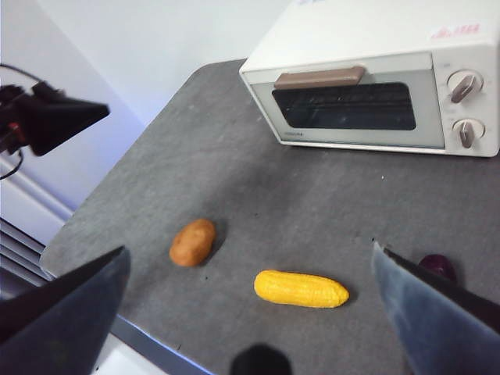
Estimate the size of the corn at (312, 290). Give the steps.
Actual span ≈ 13.2 cm
Endpoints: (253, 284), (348, 295)
Apparent span = sqrt((348 - 253)^2 + (295 - 284)^2) = 96 px
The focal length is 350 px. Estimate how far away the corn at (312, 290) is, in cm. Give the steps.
Distance = focal length * actual span / apparent span = 350 * 13.2 / 96 = 48.1 cm
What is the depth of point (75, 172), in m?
1.520
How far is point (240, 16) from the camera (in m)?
0.946
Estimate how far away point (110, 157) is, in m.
1.630
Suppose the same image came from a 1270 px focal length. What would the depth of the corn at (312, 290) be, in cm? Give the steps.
Distance = focal length * actual span / apparent span = 1270 * 13.2 / 96 = 174.6 cm
